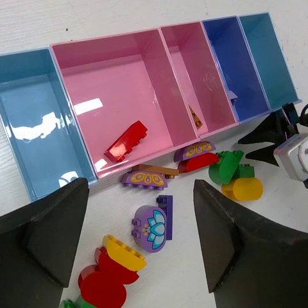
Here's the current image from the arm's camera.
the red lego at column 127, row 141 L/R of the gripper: Left
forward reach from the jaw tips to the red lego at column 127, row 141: 6.2 inches
